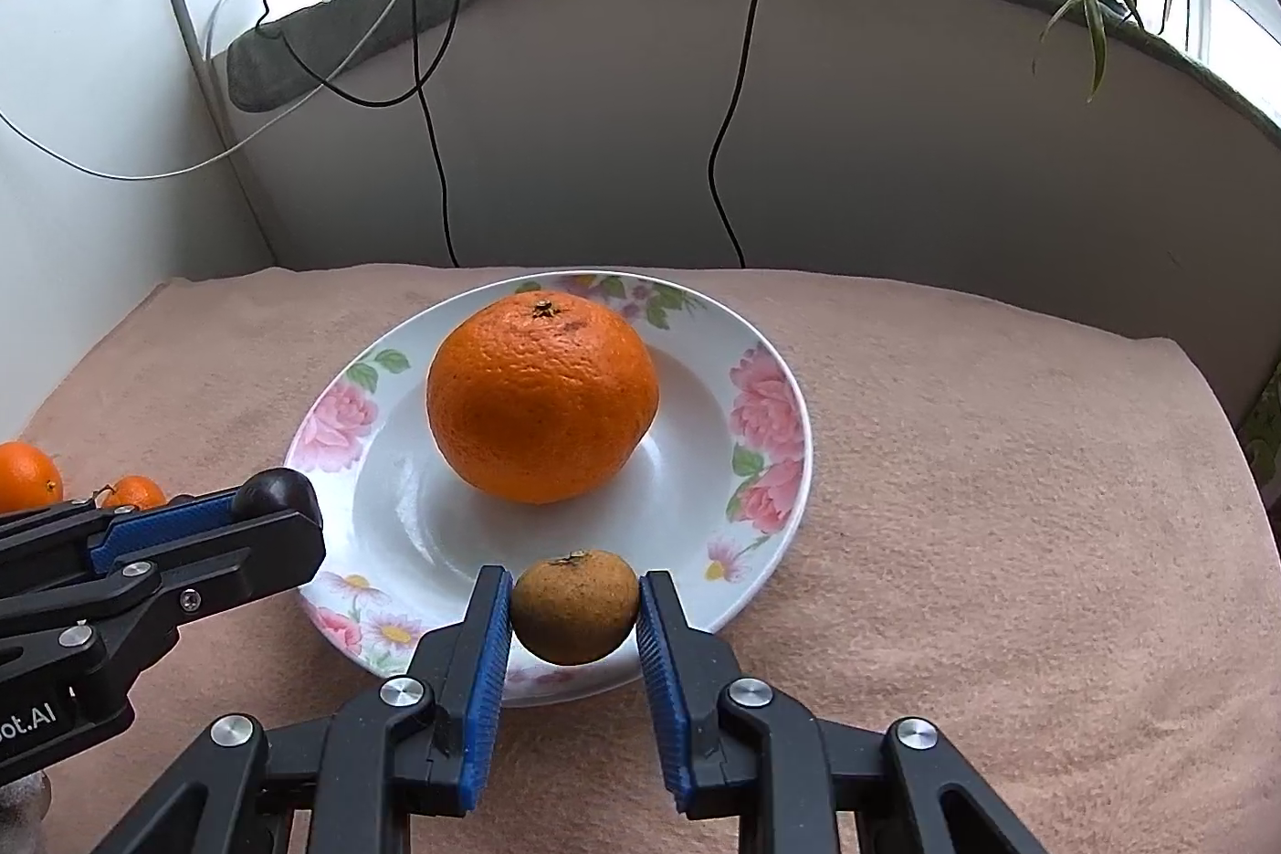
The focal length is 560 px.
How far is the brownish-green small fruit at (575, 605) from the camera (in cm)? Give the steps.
Physical span: about 2.4 cm
Opposite edges: (569, 553), (583, 665)
Span in the image = sqrt((583 - 569)^2 + (665 - 553)^2) = 113 px
Distance from the camera = focal length * physical span / span in the image = 560 * 2.4 / 113 = 11.9 cm
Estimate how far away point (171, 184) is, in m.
0.413
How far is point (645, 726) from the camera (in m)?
0.141
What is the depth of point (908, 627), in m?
0.143
